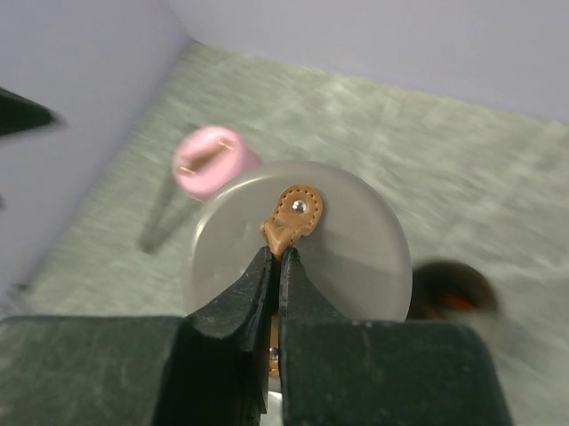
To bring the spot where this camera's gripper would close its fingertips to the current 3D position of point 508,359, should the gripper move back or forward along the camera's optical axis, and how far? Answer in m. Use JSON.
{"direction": "forward", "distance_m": 0.262}

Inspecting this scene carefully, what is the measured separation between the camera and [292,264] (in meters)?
0.117

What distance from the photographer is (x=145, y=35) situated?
0.783m

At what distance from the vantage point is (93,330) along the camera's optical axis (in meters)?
0.033

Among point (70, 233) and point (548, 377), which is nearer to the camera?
point (548, 377)

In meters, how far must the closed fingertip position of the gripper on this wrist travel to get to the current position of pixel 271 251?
0.016

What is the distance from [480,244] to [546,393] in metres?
0.182

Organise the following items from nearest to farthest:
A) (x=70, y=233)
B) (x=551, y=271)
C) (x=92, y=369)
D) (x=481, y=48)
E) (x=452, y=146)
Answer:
(x=92, y=369) → (x=551, y=271) → (x=481, y=48) → (x=452, y=146) → (x=70, y=233)

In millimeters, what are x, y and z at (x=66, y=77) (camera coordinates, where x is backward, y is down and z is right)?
(-694, -269, -452)

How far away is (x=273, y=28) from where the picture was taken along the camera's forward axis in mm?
665

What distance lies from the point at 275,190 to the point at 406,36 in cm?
46.4

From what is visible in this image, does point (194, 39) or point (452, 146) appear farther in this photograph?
point (194, 39)

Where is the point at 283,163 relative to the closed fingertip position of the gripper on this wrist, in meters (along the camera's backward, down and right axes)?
(-0.011, -0.040, 0.002)

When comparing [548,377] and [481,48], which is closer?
[548,377]

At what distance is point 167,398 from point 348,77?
0.687 m

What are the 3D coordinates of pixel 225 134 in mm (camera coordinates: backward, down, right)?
(-485, -107, -92)

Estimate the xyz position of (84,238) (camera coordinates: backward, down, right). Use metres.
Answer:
(-0.757, 0.059, -0.453)

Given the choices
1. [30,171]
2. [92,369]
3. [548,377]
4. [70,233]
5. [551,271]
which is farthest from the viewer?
[70,233]

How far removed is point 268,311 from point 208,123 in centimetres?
71.7

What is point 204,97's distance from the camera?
78.1 centimetres

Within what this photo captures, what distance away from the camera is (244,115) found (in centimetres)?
71.3

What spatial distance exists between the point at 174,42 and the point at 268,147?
1.385ft

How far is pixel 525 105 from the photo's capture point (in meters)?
0.496

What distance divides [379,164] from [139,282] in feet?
1.596

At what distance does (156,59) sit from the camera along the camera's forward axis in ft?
2.702

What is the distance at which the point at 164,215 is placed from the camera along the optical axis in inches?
27.33

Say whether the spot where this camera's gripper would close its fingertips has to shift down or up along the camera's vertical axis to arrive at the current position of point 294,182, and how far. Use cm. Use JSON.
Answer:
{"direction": "up", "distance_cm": 3.1}
